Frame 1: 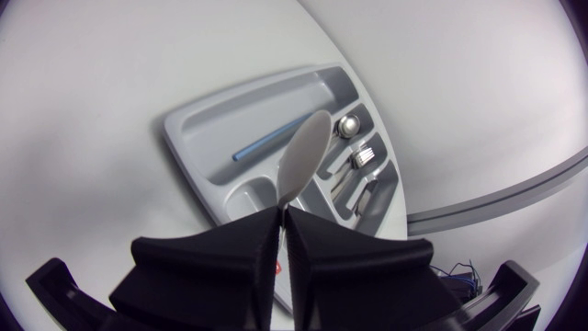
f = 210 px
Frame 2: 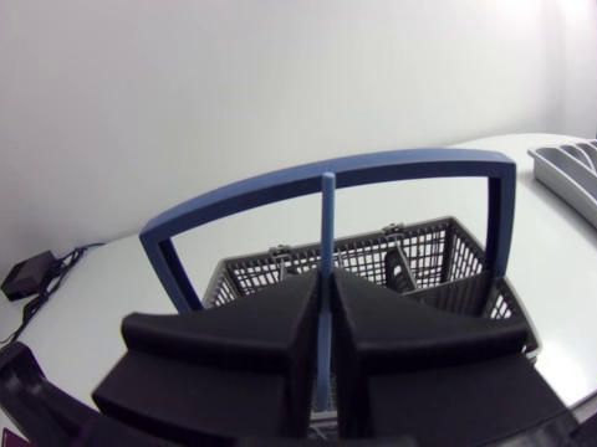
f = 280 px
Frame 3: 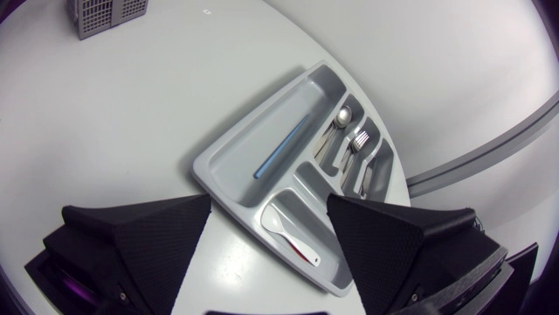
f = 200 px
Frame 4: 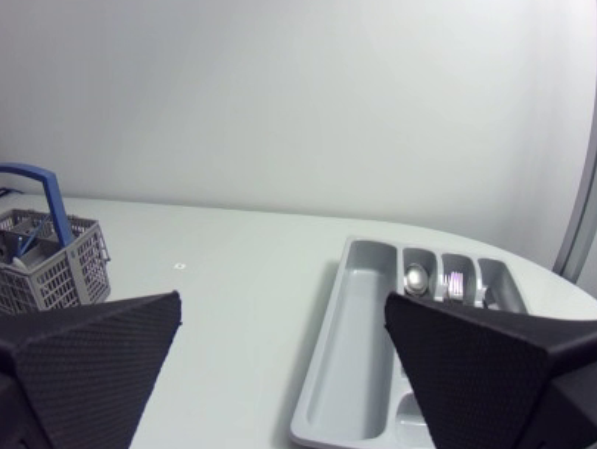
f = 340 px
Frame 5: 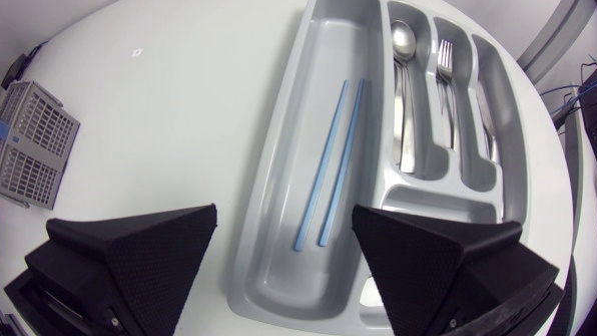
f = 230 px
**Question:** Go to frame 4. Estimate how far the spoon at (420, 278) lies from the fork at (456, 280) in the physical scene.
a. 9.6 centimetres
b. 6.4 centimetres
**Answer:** b

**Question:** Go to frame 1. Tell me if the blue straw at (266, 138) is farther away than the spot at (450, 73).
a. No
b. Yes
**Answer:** a

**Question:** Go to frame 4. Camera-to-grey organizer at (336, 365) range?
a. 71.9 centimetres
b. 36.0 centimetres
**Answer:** b

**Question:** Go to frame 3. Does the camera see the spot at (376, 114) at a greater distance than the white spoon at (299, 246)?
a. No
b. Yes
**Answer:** b

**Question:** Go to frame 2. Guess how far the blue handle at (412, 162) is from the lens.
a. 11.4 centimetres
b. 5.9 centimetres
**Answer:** a

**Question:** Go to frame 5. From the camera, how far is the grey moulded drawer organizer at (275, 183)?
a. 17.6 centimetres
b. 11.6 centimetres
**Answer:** a

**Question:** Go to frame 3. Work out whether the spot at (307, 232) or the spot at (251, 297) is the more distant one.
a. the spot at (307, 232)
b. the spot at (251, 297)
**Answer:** a

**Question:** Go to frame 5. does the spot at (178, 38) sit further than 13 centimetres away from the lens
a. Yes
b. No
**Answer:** a

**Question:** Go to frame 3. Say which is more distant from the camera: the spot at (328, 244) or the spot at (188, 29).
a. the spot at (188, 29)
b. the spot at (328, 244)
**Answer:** a

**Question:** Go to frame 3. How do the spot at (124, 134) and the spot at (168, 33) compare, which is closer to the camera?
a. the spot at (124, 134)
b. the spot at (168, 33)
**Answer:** a

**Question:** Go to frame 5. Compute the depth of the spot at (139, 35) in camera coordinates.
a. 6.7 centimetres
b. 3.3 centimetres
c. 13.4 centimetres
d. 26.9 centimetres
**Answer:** d

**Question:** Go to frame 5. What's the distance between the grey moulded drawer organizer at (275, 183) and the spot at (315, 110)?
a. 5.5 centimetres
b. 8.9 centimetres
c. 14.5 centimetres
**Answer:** b

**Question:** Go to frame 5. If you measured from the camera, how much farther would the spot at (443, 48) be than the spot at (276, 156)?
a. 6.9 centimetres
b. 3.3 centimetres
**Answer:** a

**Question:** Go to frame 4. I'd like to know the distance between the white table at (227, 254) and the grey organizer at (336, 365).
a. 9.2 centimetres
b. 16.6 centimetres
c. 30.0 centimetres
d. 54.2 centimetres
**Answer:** c

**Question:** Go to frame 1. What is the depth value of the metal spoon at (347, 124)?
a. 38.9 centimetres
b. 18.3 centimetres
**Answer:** a

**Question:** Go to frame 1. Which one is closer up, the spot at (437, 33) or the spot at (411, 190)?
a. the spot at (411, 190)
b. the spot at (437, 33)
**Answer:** b

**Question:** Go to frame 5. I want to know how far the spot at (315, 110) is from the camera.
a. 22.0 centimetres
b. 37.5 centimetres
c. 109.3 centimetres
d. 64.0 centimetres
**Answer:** a

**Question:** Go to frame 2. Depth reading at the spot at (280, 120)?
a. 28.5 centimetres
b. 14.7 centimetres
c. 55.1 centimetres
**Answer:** c

